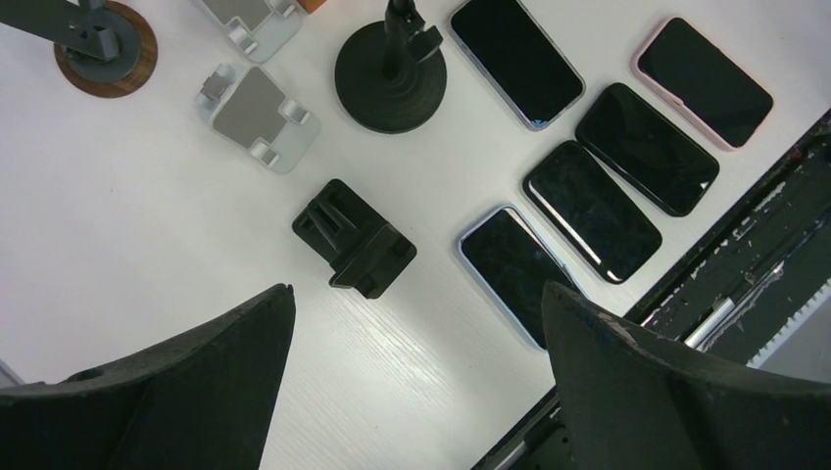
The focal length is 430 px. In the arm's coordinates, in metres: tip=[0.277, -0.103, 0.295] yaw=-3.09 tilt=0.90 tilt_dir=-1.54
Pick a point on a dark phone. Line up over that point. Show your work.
Dark phone: at (581, 200)
Where the gripper would land: (411, 258)
Offset right in the image: about 0.175 m
Offset up in the image: about 0.059 m
Image right, in the arm's axes = (cos(yaw), sin(yaw)) = (cos(-3.09), sin(-3.09)) = (-0.999, -0.052)
Image up, in the arm's axes = (-sin(yaw), cos(yaw)) = (0.052, -0.999)
Move = offset right * image right + offset up * image up = 0.175 * (-0.999, -0.052) + 0.059 * (0.052, -0.999) = (-0.172, -0.068) m
Goal = tip + move = (0.277, -0.103) + (-0.172, -0.068) = (0.105, -0.171) m
Length of the move = sqrt((-0.172)^2 + (-0.068)^2) = 0.185 m
Lined up before moving (within 0.02 m)? 0.185 >= 0.02, so no
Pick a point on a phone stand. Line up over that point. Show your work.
Phone stand: at (390, 70)
Where the gripper would land: (411, 258)
Offset right in the image: about -0.019 m
Offset up in the image: about 0.180 m
Image right, in the arm's axes = (cos(yaw), sin(yaw)) = (cos(-3.09), sin(-3.09)) = (-0.999, -0.052)
Image up, in the arm's axes = (-sin(yaw), cos(yaw)) = (0.052, -0.999)
Move = offset right * image right + offset up * image up = -0.019 * (-0.999, -0.052) + 0.180 * (0.052, -0.999) = (0.028, -0.179) m
Goal = tip + move = (0.277, -0.103) + (0.028, -0.179) = (0.305, -0.282) m
Length of the move = sqrt(0.028^2 + (-0.179)^2) = 0.181 m
Lined up before moving (within 0.02 m)? 0.181 >= 0.02, so no
